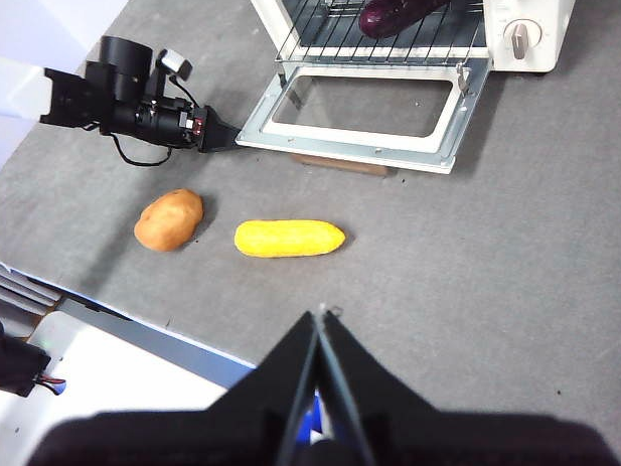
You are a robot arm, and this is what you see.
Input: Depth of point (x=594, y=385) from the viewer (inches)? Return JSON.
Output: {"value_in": 15}
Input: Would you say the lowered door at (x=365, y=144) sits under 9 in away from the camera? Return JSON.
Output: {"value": false}
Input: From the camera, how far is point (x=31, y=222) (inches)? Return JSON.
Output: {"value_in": 30}
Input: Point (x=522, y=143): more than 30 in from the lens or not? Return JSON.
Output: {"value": false}
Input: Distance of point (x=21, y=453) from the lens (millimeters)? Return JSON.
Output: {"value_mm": 543}
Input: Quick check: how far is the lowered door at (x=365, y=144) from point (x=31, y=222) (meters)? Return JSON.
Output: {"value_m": 0.58}
